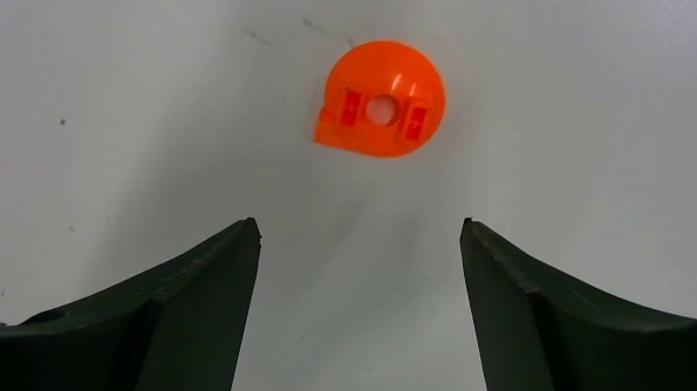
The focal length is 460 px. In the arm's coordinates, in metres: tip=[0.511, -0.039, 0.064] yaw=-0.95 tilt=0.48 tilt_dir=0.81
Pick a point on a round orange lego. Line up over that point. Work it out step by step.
Round orange lego: at (381, 110)
Spot straight below the gripper: (373, 174)
Gap right in the picture ≈ 0.004 m
Gap up in the picture ≈ 0.029 m
Picture right, in the arm's axes = (cos(yaw), sin(yaw)) = (cos(-0.95), sin(-0.95)) = (0.582, -0.813)
Picture up, in the arm's axes = (-sin(yaw), cos(yaw)) = (0.813, 0.582)
Move = gap right × picture right + gap up × picture up = 0.004 × (0.582, -0.813) + 0.029 × (0.813, 0.582) = (0.026, 0.014) m
New position = tip + move = (0.511, -0.039) + (0.026, 0.014) = (0.537, -0.025) m
Distance to move = √(0.026² + 0.014²) = 0.030 m
Lined up before moving (within 0.02 m)? 0.030 ≥ 0.02, so no
